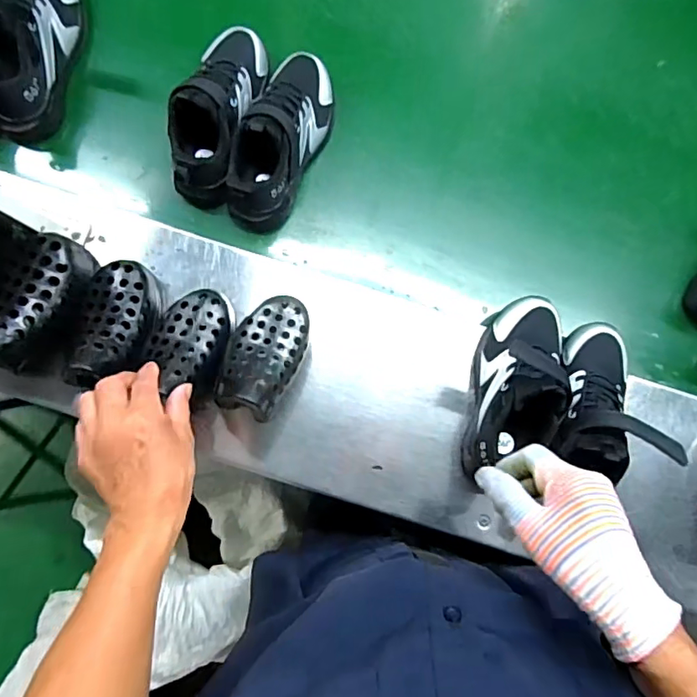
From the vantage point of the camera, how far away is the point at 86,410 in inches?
18.10

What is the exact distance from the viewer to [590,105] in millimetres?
669

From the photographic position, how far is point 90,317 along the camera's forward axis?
558 millimetres

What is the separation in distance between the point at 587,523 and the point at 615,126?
1.766 feet

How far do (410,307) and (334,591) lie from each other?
0.35 meters

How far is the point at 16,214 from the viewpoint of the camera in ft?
1.80

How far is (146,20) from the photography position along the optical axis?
26.16 inches

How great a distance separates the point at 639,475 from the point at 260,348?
0.46m

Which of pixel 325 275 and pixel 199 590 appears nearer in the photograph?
pixel 325 275

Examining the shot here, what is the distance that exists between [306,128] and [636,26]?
45.7 cm

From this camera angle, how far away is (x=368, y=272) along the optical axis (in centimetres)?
64.7

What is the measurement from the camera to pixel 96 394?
462 millimetres

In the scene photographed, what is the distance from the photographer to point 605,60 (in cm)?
66.6

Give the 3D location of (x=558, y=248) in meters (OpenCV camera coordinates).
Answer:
(0.265, -0.127, 0.661)

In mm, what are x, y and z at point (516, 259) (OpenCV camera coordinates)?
(212, -113, 664)

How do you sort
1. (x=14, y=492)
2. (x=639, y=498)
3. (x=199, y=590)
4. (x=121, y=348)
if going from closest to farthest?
(x=121, y=348) < (x=639, y=498) < (x=199, y=590) < (x=14, y=492)

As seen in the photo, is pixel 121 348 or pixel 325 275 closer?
pixel 121 348

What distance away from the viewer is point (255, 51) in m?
0.63

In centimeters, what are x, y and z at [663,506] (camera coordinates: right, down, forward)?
(36.5, 18.3, 61.2)

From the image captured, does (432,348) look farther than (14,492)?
No

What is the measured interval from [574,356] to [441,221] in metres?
0.23

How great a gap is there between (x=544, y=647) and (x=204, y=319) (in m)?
0.41

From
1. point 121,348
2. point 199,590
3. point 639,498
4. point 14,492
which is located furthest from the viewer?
point 14,492
